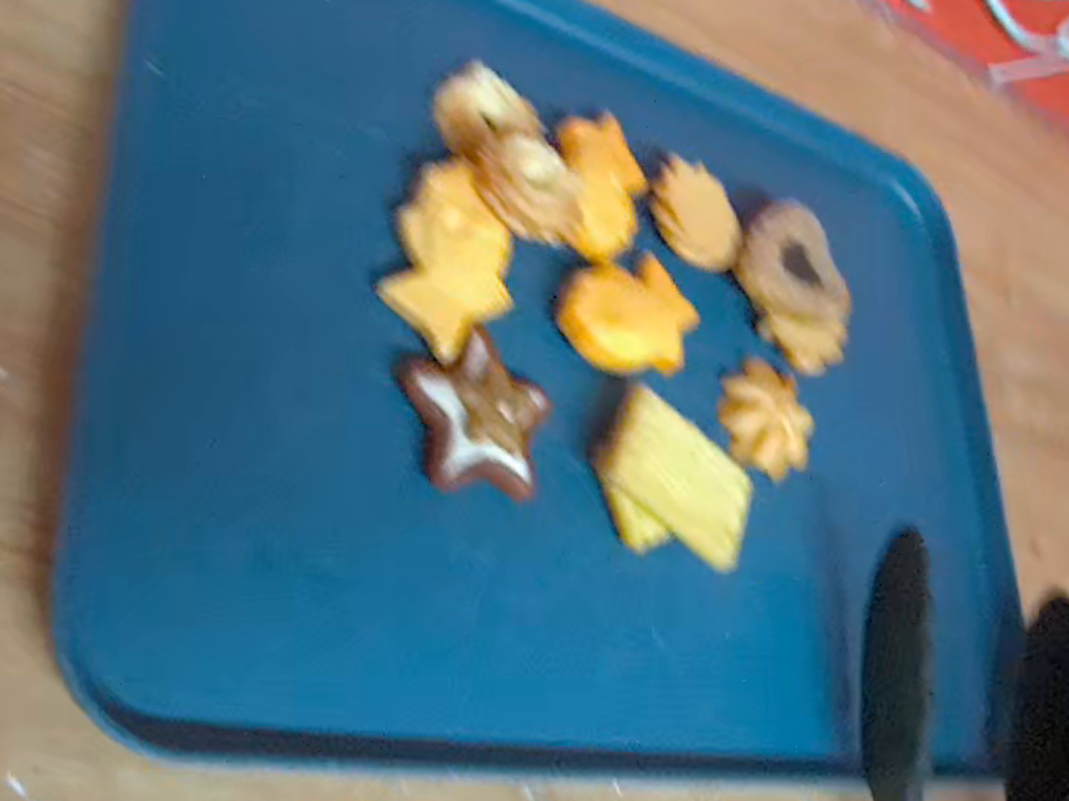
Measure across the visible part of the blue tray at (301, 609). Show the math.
True size: about 27.5 cm
Edge pixels: (513, 769), (612, 16)
Size in the image = sqrt((612 - 513)^2 + (769 - 16)^2) = 759 px
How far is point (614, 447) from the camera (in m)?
0.345
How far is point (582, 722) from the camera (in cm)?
32.1
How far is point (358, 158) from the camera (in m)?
0.340
